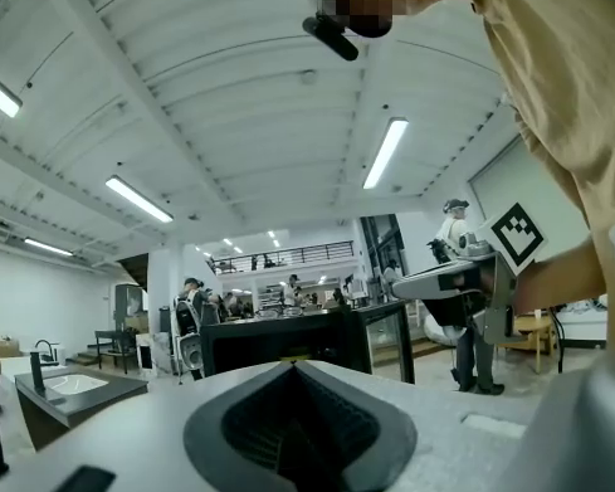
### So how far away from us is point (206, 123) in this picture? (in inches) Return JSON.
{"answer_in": 68.6}

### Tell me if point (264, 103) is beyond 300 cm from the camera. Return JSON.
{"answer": false}

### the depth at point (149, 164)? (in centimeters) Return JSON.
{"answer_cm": 197.2}

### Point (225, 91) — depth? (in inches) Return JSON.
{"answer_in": 57.4}

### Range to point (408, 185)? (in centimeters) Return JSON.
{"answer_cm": 353.7}

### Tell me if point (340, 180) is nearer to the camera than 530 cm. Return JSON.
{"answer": true}

